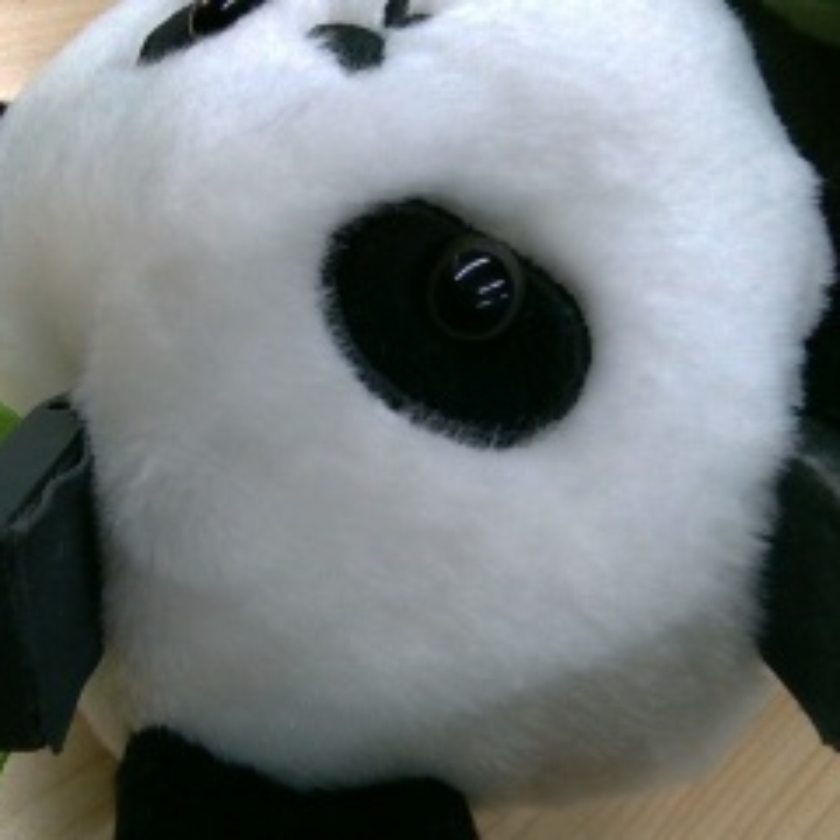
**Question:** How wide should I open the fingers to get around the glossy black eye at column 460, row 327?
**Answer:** Probably around 1.8 cm.

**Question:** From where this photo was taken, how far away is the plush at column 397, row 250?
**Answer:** Maybe 7.0 cm.

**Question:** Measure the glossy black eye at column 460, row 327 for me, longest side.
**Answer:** around 2.6 cm

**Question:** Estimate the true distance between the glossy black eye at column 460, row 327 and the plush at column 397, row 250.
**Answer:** The distance is about 0.9 cm.

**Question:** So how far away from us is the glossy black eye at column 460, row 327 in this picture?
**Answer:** Approximately 7.0 cm.

